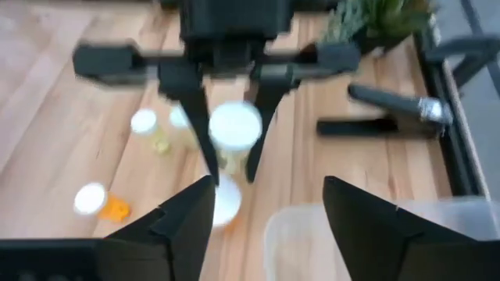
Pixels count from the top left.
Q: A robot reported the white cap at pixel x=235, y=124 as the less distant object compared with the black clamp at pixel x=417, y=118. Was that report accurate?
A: Yes
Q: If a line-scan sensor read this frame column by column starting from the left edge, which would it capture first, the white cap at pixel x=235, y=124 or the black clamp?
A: The white cap
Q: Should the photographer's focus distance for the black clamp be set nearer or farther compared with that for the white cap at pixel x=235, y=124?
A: Farther
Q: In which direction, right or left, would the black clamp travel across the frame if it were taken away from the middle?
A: Right
